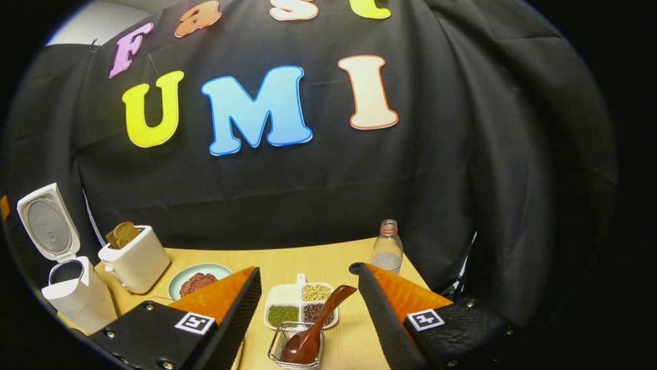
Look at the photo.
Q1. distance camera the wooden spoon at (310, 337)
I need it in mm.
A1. ~229 mm

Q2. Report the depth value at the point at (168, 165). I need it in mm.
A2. ~594 mm

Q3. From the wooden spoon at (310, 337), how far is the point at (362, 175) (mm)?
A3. ~567 mm

